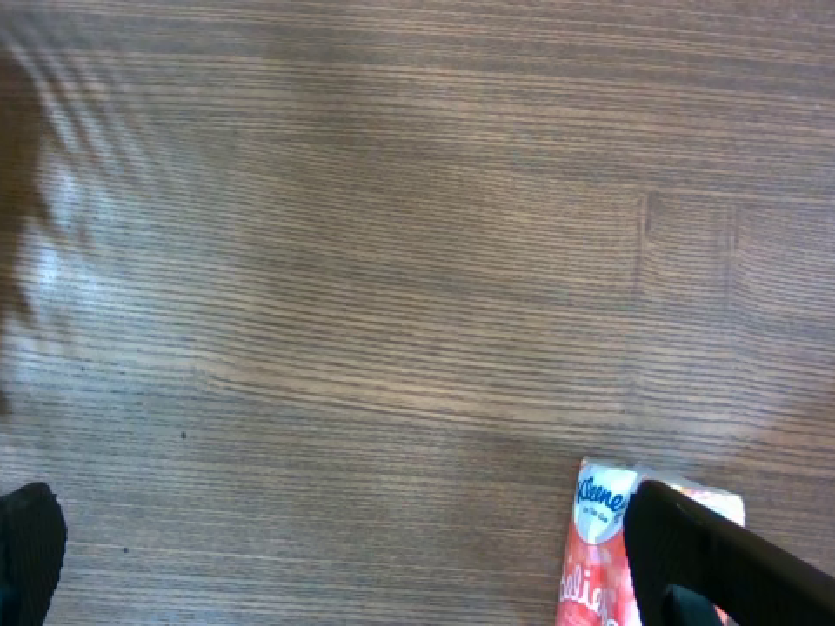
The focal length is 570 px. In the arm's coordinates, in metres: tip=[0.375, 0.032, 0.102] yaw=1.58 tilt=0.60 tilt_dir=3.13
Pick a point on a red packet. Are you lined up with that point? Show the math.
Red packet: at (595, 585)
Where the gripper would land, going straight down: (341, 451)
Gap right in the picture: about 0.080 m
Gap up in the picture: about -0.038 m
Picture right, in the arm's axes = (cos(yaw), sin(yaw)) = (cos(1.58), sin(1.58)) = (-0.009, 1.000)
Picture up, in the arm's axes = (-sin(yaw), cos(yaw)) = (-1.000, -0.009)
Move = gap right * picture right + gap up * picture up = 0.080 * (-0.009, 1.000) + (-0.038) * (-1.000, -0.009) = (0.037, 0.080) m
Target = tip + move = (0.375, 0.032) + (0.037, 0.080) = (0.412, 0.112) m
Distance to move = sqrt(0.037^2 + 0.080^2) = 0.088 m
Lined up (within 0.02 m)? 0.088 >= 0.02, so no
